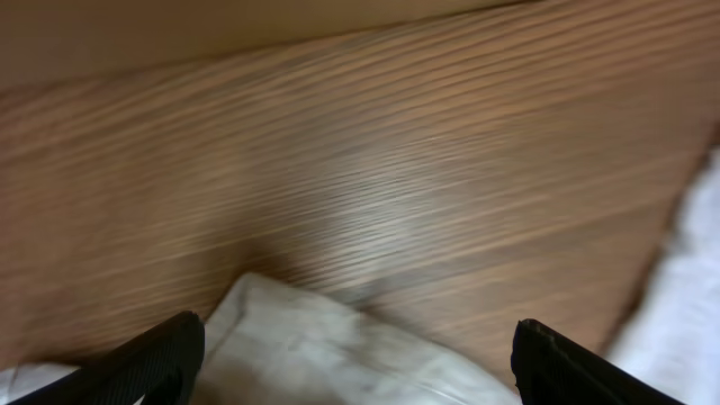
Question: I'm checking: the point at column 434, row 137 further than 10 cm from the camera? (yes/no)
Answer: Yes.

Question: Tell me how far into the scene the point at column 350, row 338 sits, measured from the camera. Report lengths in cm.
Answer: 22.1 cm.

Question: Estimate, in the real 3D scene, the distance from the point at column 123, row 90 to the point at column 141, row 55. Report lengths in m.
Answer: 0.035 m.

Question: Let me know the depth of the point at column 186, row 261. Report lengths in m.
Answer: 0.220 m.

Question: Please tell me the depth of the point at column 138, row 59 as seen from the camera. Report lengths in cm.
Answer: 21.1 cm.

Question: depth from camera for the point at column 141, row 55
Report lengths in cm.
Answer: 20.8 cm.

